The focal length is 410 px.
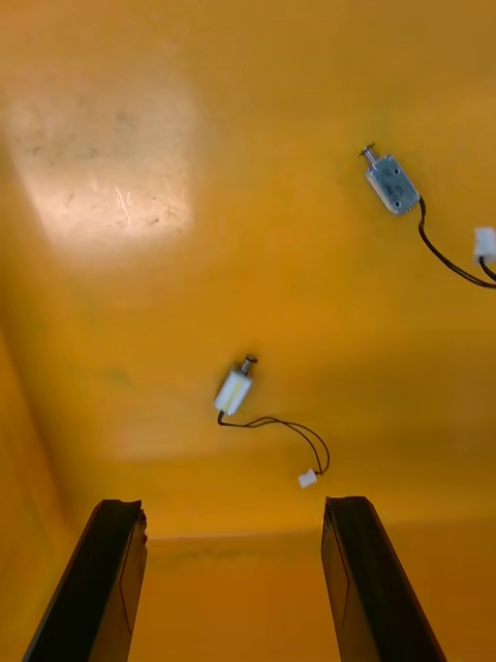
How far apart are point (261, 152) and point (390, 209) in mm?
55

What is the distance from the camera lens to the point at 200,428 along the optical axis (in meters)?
0.20

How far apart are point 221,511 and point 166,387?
0.251 feet

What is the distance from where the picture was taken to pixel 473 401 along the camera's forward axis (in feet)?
0.60

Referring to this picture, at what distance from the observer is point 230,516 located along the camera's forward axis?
215mm

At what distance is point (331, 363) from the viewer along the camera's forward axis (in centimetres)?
18.4

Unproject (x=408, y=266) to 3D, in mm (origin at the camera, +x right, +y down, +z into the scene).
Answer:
(71, -23, 167)

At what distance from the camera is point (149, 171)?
0.17m

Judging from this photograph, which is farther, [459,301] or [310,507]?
[310,507]

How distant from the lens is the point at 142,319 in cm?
18.6

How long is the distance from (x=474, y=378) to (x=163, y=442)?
15.0cm

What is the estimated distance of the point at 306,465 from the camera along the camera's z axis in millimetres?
201

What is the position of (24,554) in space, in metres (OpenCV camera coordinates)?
(-0.105, 0.115, 0.197)

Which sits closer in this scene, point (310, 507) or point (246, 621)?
point (246, 621)

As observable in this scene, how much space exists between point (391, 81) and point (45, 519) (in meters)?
0.26

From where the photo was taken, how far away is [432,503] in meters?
0.20

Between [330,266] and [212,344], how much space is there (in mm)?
63

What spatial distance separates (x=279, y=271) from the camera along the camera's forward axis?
173mm

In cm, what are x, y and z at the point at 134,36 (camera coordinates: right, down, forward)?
(-3.9, -10.7, 15.1)

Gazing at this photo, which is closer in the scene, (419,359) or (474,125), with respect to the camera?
(474,125)

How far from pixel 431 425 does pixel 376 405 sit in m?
0.03

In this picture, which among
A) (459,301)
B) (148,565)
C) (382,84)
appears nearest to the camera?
(382,84)

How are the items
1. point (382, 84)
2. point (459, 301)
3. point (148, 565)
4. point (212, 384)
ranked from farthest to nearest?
point (148, 565) → point (212, 384) → point (459, 301) → point (382, 84)
